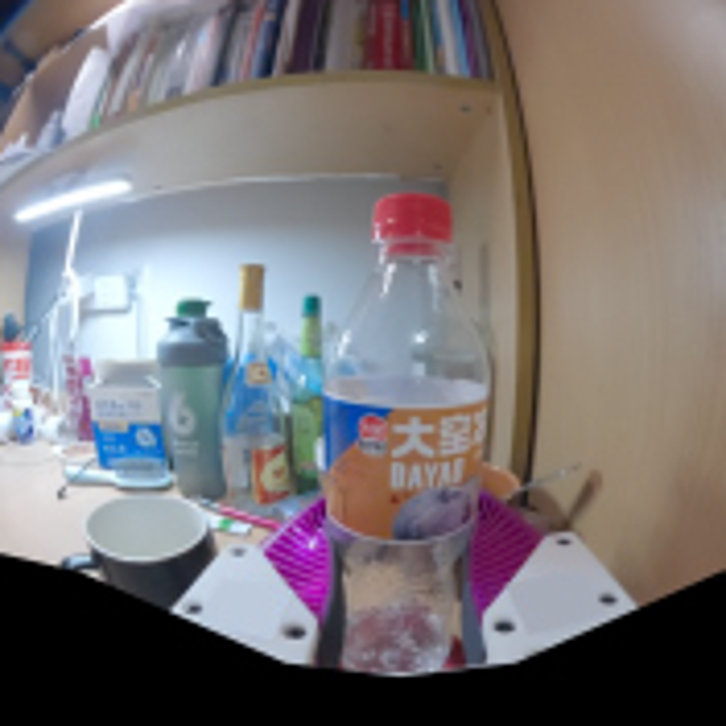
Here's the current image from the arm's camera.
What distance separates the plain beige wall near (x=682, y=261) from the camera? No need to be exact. 118 millimetres
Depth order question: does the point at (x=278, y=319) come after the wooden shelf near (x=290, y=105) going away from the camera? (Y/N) Y
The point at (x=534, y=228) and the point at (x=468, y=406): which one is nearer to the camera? the point at (x=468, y=406)
